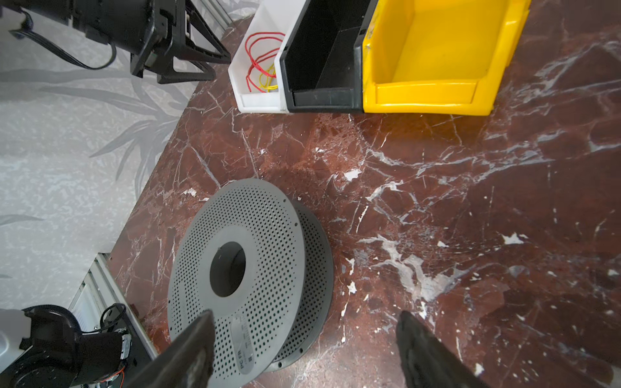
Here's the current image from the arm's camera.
> The black bin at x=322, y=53 is on the left or the right of the end effector? Use a full sentence.
With respect to the fingers, the black bin is located on the right.
> How far are the fingers' ends from the grey round spool at x=313, y=309 (meters)? Use a full sentence.
The Euclidean distance from the gripper fingertips to the grey round spool at x=313, y=309 is 0.163 meters.
> The black bin relative to the end effector axis, up/down, as seen from the wrist camera (meters)? Use a full sentence.
Seen from the wrist camera, the black bin sits off the gripper axis vertically, at 0.121 meters up.
